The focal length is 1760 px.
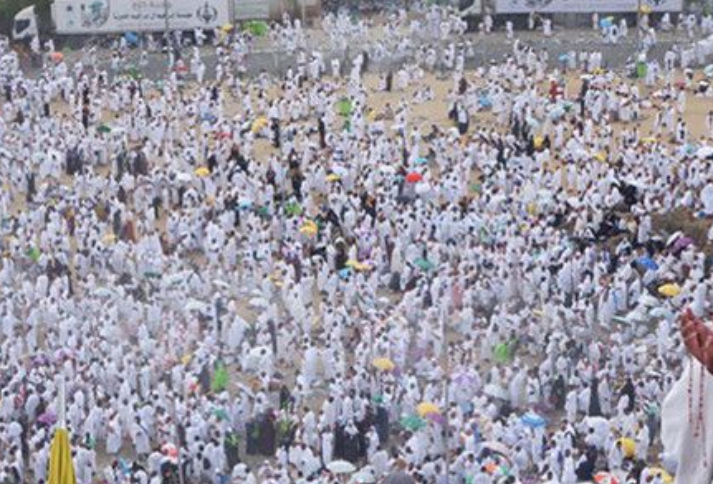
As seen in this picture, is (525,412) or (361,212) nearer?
(525,412)

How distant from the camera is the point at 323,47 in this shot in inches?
1110

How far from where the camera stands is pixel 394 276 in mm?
16843

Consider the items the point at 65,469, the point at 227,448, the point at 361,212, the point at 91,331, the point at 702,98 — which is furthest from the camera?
the point at 702,98

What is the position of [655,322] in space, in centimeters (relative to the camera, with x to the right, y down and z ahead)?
(256, 69, 1503)

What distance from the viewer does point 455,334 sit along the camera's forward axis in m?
15.1

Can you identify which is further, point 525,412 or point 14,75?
point 14,75

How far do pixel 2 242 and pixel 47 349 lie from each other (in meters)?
3.27

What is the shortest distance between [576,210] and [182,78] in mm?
10227

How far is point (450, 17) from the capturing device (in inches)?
1159

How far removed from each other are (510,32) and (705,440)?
25.6m

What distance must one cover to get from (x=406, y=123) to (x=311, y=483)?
11.1 meters

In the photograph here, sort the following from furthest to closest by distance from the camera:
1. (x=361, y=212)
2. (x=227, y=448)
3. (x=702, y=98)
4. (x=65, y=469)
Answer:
(x=702, y=98)
(x=361, y=212)
(x=227, y=448)
(x=65, y=469)

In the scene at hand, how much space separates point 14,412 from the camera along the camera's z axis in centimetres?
1336

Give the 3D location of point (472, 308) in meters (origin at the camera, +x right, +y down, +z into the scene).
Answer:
(1.02, 0.59, 15.52)

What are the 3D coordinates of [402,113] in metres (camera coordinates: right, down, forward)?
(0.59, -1.64, 22.55)

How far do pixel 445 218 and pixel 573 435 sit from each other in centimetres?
582

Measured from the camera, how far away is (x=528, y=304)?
51.4 feet

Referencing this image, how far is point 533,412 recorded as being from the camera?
13409 millimetres

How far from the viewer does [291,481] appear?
12300mm

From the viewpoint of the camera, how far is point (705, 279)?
1562cm

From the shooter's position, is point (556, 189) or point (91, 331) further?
point (556, 189)

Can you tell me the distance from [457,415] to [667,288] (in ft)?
9.94
